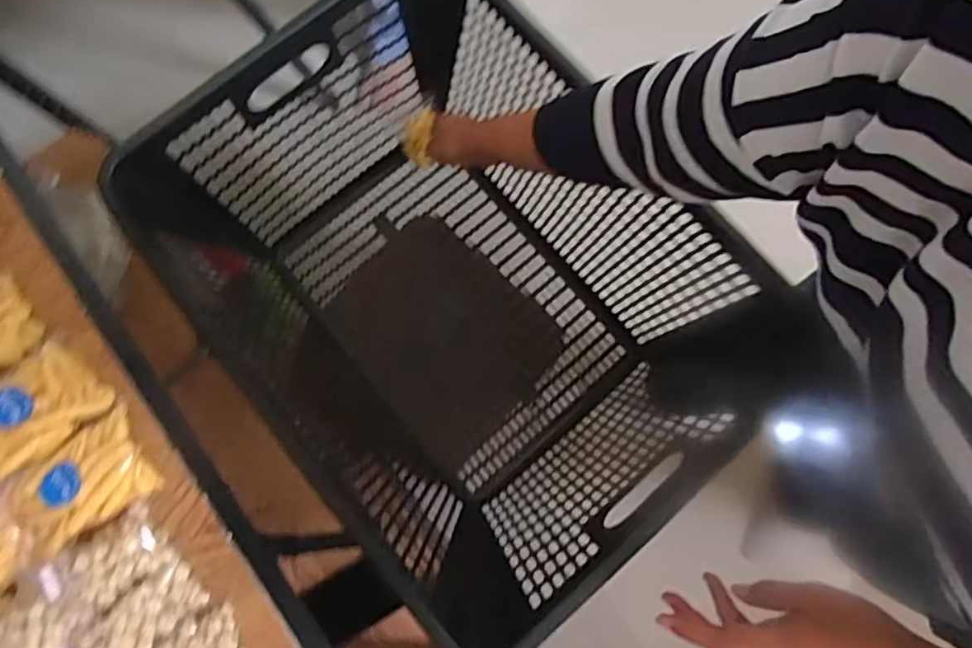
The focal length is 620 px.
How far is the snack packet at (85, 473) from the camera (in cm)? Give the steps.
Endpoints: (16, 523), (140, 447)
Real size: about 10.3 cm
Apparent size = sqrt((140 - 16)^2 + (523 - 447)^2) = 145 px
Depth = focal length * real size / apparent size = 620 * 10.3 / 145 = 44.0 cm
